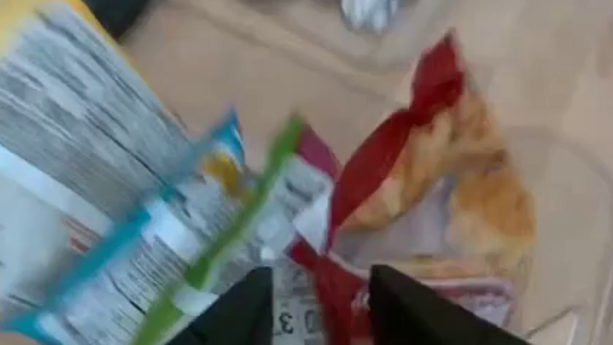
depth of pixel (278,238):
13.3 cm
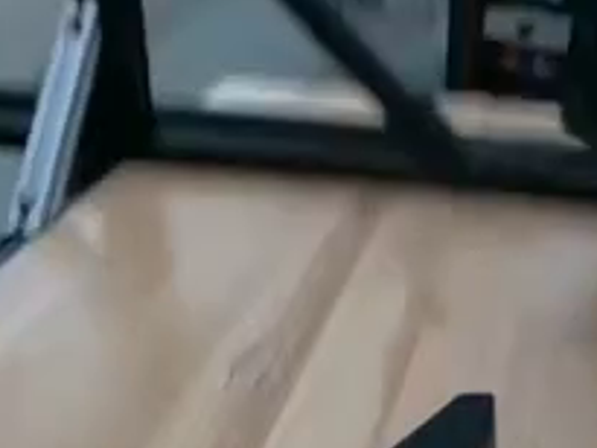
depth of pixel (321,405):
41.7 cm
